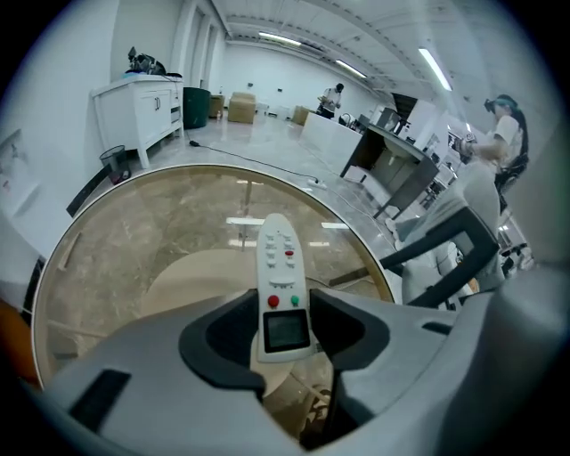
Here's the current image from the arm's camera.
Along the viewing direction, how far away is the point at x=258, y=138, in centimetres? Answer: It's roughly 189.9 centimetres from the lens.
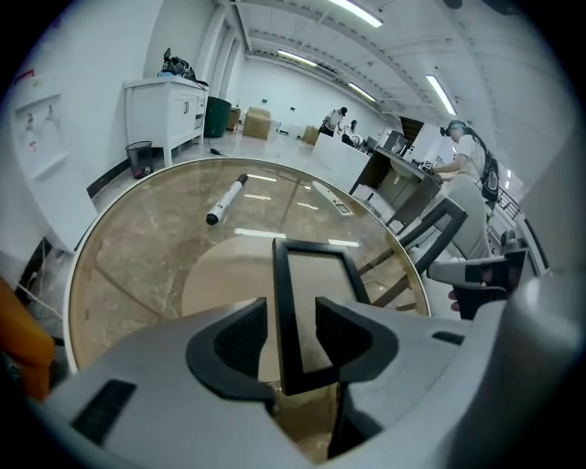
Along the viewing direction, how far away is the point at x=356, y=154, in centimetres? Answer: It's roughly 228.7 centimetres from the lens.
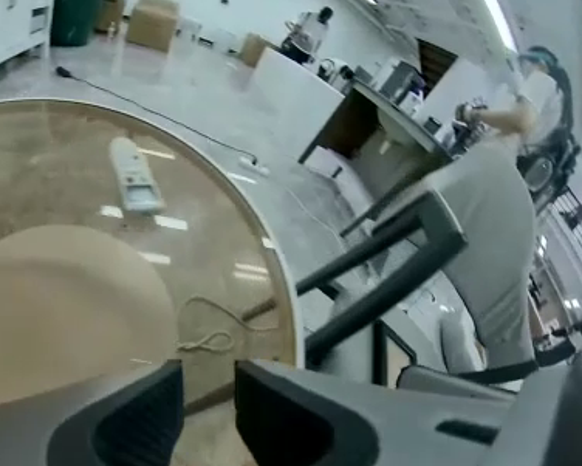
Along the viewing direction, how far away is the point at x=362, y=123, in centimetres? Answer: It's roughly 181.6 centimetres from the lens.
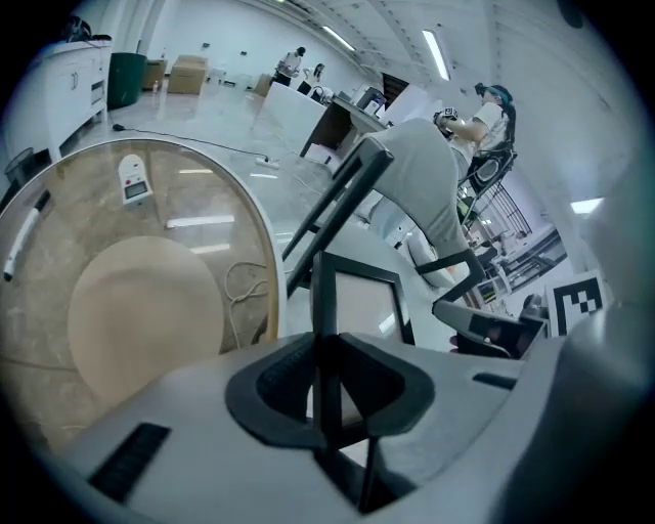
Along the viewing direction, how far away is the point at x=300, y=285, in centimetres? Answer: It's roughly 27.6 centimetres from the lens.
